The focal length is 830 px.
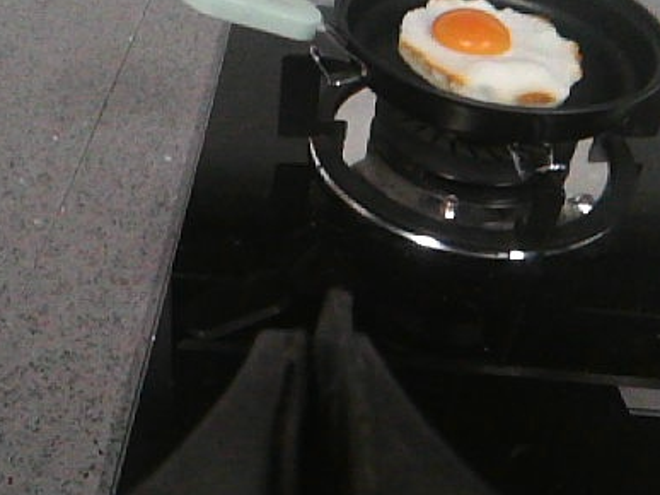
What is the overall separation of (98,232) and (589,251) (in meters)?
0.239

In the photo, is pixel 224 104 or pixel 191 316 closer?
pixel 191 316

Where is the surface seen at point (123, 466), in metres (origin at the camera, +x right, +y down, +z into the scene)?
(-0.074, 0.079, 0.307)

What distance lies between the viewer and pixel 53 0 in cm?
56.2

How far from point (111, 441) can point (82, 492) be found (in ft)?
0.072

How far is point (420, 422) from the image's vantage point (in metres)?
0.094

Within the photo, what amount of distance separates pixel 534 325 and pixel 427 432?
0.295 m

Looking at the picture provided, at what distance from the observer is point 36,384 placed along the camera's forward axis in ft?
1.085

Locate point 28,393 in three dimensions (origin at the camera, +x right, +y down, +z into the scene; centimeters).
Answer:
(-11.7, 5.6, 32.8)

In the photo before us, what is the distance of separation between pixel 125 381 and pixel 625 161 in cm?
29.1

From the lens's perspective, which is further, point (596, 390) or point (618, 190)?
point (618, 190)

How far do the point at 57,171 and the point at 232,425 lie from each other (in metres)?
0.365

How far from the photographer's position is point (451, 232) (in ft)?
1.316

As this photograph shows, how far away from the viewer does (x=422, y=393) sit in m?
0.342

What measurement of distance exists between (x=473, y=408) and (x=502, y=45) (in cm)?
18.2

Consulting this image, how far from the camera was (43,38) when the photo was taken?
0.525 metres

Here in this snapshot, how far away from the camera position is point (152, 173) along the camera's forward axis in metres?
0.435

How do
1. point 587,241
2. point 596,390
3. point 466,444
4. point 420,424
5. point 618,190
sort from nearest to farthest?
1. point 420,424
2. point 466,444
3. point 596,390
4. point 587,241
5. point 618,190

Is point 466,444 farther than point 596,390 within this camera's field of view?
No

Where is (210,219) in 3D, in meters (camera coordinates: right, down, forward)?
(-0.059, -0.014, 0.409)

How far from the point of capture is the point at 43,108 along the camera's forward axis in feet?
1.535

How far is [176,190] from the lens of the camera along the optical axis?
42.6 cm

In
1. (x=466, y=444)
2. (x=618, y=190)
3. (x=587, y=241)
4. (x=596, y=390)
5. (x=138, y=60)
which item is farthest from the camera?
(x=138, y=60)
